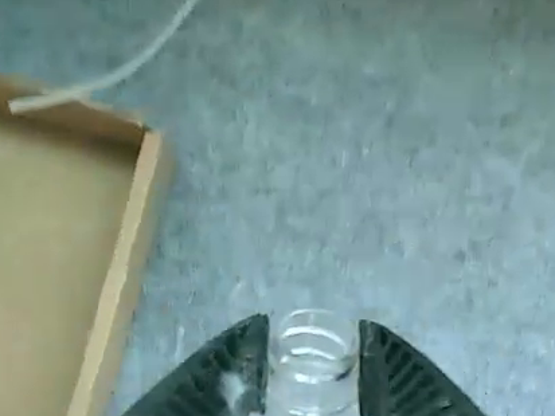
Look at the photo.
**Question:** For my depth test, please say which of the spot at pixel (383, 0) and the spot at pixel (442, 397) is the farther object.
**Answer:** The spot at pixel (383, 0)

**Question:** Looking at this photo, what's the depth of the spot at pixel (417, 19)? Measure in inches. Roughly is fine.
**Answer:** 10 in

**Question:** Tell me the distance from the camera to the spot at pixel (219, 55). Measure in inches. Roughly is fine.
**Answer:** 10 in

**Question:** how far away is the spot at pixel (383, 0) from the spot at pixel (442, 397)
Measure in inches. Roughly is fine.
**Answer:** 8 in

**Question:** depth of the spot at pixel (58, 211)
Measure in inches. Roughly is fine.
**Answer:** 10 in

